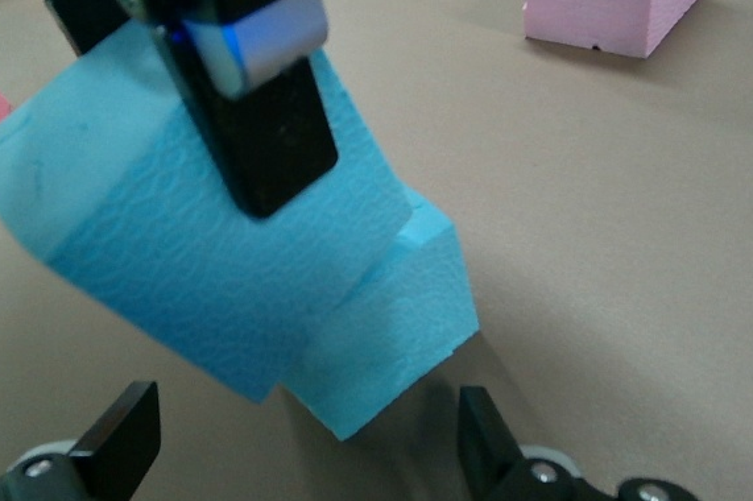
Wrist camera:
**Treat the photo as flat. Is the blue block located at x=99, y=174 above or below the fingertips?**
Above

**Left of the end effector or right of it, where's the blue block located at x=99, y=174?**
Left

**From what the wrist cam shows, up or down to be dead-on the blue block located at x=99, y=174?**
Up

